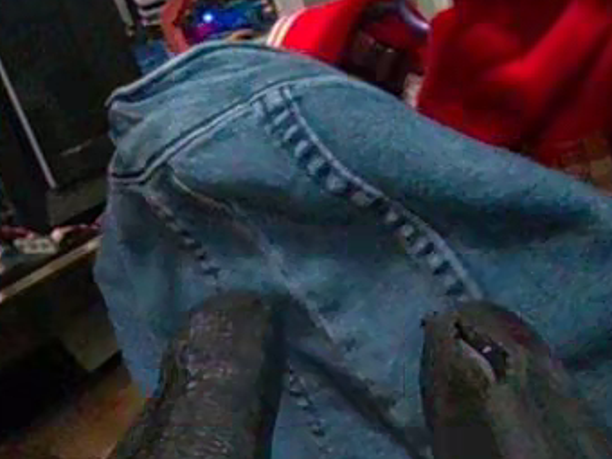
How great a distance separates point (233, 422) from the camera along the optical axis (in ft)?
0.233

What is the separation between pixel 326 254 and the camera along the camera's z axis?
0.244 meters

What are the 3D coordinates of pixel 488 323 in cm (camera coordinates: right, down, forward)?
(2.2, 1.1, 8.7)

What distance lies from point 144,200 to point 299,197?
6.8 cm

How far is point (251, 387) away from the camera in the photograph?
7.8cm

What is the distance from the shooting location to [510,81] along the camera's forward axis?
356mm

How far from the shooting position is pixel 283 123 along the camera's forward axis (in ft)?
0.782

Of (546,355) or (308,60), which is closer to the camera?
(546,355)

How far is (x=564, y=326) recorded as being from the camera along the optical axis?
7.95 inches

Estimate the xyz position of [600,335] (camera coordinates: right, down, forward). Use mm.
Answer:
(79, 29, 198)

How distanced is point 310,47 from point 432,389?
30.2 cm

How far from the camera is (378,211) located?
22.6cm

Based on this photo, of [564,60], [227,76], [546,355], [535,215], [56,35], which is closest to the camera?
[546,355]

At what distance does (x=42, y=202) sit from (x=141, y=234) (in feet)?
1.773

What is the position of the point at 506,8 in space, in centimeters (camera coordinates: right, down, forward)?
(9.3, -10.2, 35.2)

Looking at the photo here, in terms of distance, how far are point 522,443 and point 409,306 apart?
16.4cm

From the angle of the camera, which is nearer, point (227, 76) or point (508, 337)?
point (508, 337)

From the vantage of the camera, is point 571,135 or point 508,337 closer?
point 508,337

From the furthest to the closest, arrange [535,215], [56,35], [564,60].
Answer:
[56,35] → [564,60] → [535,215]

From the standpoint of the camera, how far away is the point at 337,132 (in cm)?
22.8

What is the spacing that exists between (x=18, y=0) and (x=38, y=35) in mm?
37

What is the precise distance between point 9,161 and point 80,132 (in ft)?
0.269

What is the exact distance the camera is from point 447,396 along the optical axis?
0.086 m
